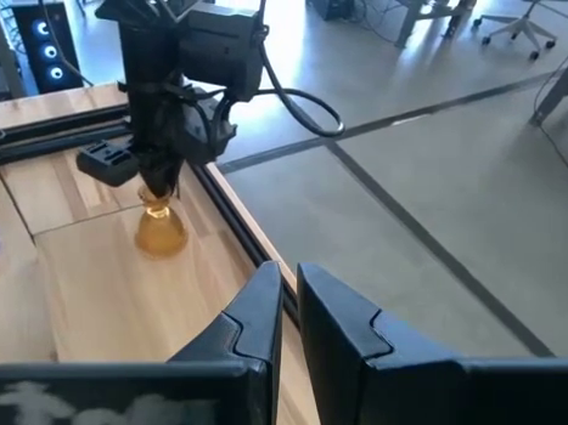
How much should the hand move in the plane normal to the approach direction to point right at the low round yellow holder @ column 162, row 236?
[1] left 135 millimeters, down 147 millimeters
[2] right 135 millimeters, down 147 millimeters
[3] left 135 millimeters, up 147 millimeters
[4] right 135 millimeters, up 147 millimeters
1
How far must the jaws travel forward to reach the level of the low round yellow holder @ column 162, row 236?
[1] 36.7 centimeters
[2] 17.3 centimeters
1
